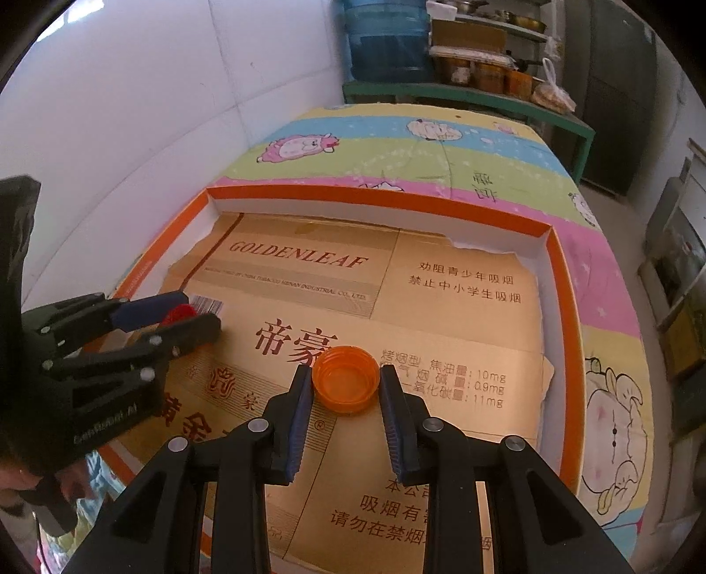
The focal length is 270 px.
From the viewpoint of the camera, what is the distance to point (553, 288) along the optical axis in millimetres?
133

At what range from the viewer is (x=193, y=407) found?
0.430ft

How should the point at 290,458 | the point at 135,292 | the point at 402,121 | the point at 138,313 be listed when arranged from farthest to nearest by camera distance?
the point at 402,121, the point at 135,292, the point at 138,313, the point at 290,458

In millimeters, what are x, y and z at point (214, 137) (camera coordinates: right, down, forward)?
(-198, -243, 314)

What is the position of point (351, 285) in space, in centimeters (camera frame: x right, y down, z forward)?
(0.2, -1.0, 16.9)

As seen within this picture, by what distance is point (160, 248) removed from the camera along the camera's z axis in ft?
0.63

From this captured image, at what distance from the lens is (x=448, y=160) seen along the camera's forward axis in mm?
274

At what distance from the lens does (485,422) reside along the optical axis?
11.1cm

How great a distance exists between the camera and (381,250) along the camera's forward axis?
18.6 cm

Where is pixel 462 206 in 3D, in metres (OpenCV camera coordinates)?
(0.078, -0.065, 0.167)

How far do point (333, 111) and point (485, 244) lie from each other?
18.39 inches

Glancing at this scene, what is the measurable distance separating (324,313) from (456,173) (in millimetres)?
216

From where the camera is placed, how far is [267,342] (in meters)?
0.15

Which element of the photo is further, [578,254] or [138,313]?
[578,254]

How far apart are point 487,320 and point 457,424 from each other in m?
0.06

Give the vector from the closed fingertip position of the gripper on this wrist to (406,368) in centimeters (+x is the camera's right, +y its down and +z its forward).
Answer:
(2.8, -0.3, 0.4)

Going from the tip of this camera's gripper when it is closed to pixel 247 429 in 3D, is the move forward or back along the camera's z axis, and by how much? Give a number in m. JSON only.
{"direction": "back", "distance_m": 0.059}

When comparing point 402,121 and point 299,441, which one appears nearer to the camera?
point 299,441

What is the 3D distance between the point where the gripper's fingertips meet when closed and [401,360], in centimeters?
2.7

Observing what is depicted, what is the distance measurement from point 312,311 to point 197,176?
12.01 inches

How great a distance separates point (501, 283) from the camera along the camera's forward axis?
15.8 cm

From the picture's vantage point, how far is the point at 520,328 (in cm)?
13.7

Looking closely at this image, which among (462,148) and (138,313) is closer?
(138,313)

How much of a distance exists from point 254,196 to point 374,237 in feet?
0.38

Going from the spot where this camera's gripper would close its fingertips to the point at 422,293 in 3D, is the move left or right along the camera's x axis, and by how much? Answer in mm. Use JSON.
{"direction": "right", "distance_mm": 44}

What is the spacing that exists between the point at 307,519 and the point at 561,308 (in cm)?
17.3

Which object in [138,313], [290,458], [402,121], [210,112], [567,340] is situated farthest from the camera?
[402,121]
